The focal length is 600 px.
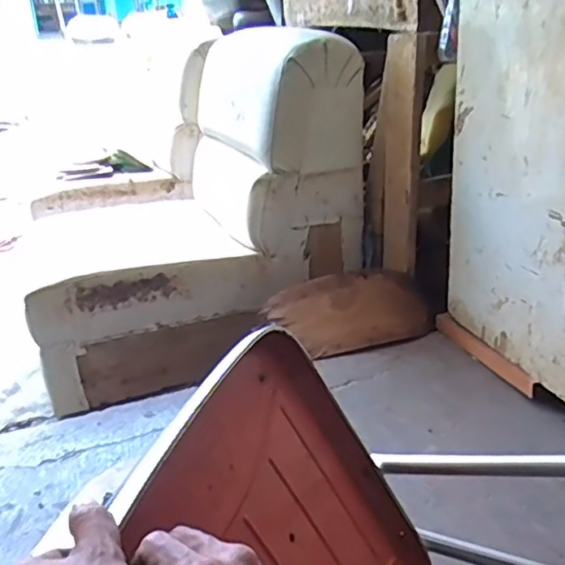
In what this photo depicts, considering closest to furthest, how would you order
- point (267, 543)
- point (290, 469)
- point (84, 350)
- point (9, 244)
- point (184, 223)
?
1. point (267, 543)
2. point (290, 469)
3. point (84, 350)
4. point (184, 223)
5. point (9, 244)

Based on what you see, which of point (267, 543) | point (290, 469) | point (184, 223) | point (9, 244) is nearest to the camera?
point (267, 543)

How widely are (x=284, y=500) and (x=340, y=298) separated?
678mm

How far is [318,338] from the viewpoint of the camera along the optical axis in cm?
118.0

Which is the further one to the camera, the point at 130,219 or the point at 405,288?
the point at 130,219

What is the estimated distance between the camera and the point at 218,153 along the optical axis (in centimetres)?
155.9

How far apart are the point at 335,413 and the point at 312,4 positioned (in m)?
1.19

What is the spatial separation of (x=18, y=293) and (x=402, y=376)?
44.05 inches

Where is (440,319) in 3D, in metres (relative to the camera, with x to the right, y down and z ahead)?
(0.327, 0.076, 1.251)

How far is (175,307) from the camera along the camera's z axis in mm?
1248

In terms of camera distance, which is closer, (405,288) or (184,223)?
(405,288)

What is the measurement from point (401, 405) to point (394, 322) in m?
0.23

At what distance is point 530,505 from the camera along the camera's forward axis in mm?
825

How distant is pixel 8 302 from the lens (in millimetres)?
1652

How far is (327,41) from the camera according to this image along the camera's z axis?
1.14 meters

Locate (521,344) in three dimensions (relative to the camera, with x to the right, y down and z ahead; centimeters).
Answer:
(40.2, 10.4, 101.8)

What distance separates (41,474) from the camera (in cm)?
91.8

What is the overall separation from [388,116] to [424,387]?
0.54 meters

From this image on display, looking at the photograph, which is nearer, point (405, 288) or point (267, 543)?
point (267, 543)

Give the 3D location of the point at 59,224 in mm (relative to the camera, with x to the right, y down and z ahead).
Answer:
(-666, -173, 1804)

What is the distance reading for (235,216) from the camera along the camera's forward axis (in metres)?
1.44

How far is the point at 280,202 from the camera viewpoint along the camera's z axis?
1.26 meters

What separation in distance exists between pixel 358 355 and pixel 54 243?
107.0 cm
